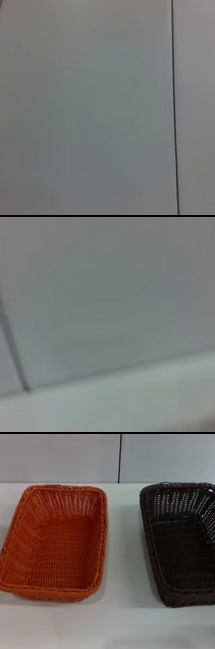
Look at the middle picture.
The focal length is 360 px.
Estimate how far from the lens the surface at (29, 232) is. Looks like 31 cm.
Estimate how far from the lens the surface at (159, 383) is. Looks like 44 cm.
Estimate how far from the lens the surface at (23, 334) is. Looks like 37 cm.
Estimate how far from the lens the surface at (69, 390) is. Looks like 43 cm.
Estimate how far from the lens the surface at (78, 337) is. Looks like 39 cm.
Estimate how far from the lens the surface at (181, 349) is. Looks like 45 cm.
